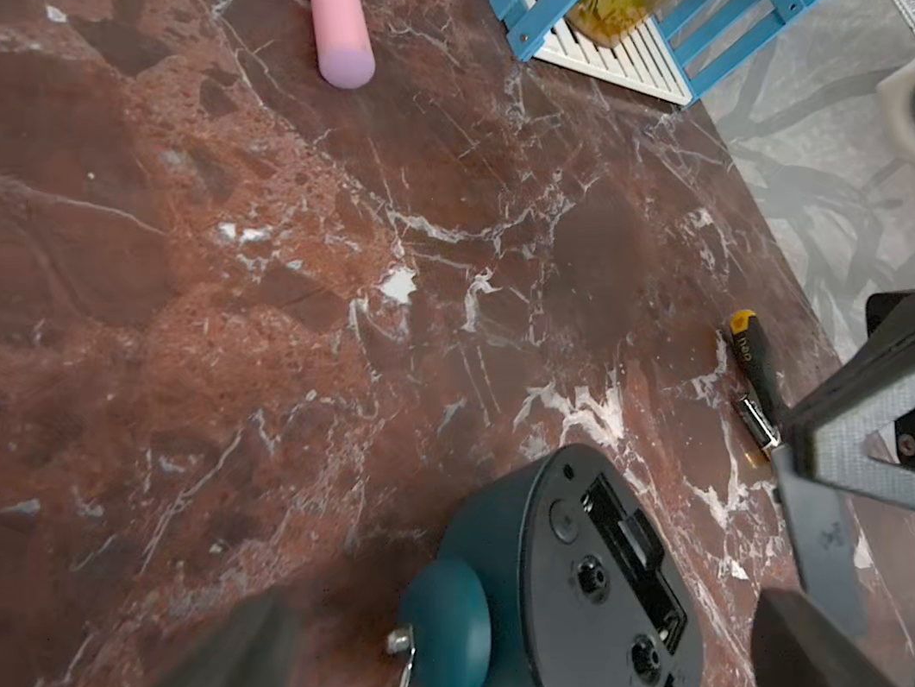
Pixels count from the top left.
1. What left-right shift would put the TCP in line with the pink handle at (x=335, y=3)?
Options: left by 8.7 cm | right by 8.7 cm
left by 8.7 cm
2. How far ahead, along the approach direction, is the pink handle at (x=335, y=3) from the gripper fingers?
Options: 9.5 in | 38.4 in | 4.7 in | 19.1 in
9.5 in
